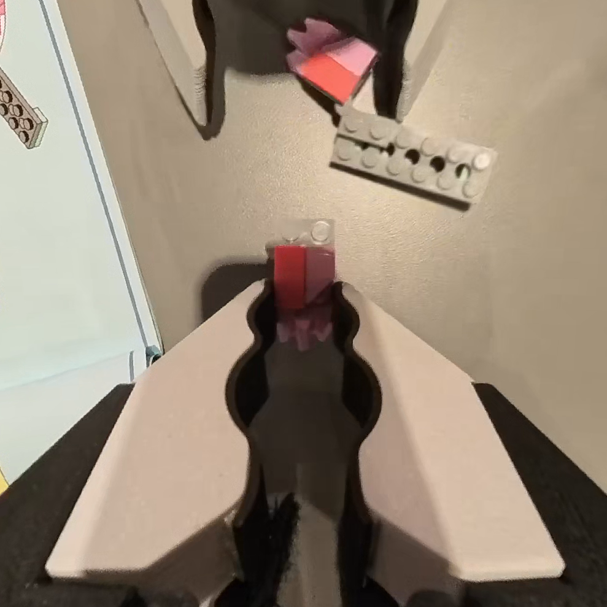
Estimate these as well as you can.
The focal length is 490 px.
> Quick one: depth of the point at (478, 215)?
Approx. 16.7 centimetres.
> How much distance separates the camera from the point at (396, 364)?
Approx. 10.0 centimetres.
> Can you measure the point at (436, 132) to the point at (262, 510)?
Approx. 14.6 centimetres.
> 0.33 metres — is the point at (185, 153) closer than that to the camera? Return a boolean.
True
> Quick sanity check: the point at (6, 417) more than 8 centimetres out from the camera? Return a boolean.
True
